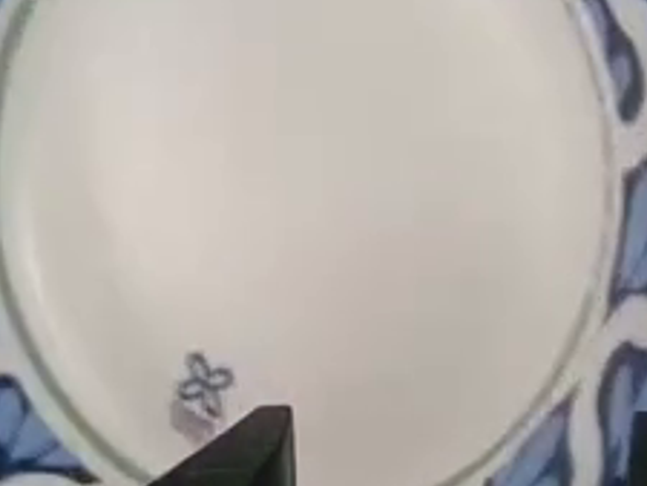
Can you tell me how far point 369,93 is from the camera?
0.168m

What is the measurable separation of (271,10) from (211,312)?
0.183 feet

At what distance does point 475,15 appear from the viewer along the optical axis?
0.156 meters

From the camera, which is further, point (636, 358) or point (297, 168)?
point (297, 168)

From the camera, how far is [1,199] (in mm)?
181

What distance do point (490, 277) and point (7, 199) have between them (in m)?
0.092

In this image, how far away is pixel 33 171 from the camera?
0.596ft

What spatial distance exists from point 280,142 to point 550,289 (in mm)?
57

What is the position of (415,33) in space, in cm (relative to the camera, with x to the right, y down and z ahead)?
(1.6, -3.6, 16.2)

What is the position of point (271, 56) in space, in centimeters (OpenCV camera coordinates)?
(-0.9, -3.4, 17.1)

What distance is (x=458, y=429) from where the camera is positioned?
0.519 ft

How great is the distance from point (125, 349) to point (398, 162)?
2.44 inches

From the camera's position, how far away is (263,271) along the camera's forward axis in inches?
6.89

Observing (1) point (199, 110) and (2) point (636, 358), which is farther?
(1) point (199, 110)

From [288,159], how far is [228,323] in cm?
3.2

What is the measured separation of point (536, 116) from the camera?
5.98 inches

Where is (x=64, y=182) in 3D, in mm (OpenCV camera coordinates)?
(-49, -11, 181)

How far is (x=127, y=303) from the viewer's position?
0.178 m

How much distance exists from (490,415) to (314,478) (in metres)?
0.035

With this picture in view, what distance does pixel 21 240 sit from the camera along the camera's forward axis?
181 millimetres
